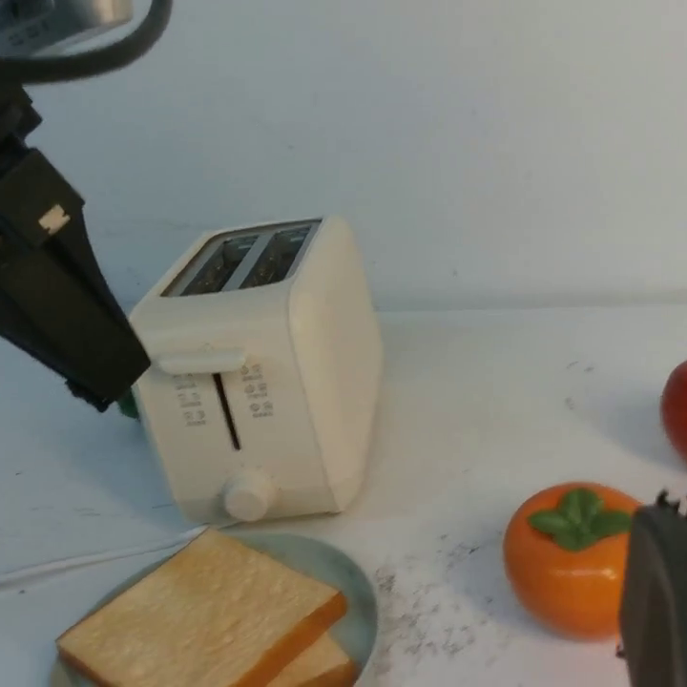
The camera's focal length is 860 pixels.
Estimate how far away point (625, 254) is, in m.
0.847
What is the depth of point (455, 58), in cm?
81.3
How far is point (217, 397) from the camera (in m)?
0.544
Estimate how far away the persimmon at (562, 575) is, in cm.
45.9
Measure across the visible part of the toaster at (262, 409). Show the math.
Real size ≈ 22.3 cm
Opposite edges: (241, 228), (276, 517)
Size in pixels = √((276 - 241)² + (517 - 228)²) = 291 px
